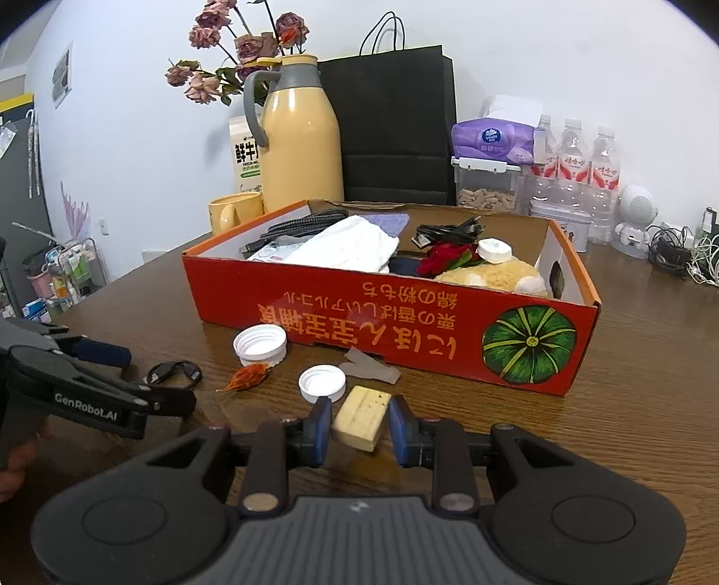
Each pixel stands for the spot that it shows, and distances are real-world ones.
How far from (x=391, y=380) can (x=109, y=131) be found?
1555 millimetres

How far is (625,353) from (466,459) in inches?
10.26

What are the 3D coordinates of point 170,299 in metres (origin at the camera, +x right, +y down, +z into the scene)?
(-0.235, -0.032, 0.363)

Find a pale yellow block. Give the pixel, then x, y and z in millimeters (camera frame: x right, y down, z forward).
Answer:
(361,417), at (0, 40, 143)

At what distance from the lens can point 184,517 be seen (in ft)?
0.153

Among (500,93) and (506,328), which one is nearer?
(506,328)

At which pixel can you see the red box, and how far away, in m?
(450, 324), 0.199 m

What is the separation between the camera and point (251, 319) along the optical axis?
0.270 meters

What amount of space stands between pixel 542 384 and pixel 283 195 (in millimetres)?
454

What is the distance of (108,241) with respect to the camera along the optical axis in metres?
1.280

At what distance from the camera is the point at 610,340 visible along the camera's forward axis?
9.69 inches

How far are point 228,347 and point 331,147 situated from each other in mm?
371

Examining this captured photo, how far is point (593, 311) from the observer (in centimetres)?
15.7

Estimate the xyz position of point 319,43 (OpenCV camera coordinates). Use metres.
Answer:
(-0.092, -0.625, 0.545)

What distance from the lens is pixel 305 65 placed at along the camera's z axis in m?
0.406

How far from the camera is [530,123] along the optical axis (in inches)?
16.29

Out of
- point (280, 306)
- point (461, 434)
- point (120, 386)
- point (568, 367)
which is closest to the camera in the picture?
point (461, 434)

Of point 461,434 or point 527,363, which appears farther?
point 527,363

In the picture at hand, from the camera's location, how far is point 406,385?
218 mm
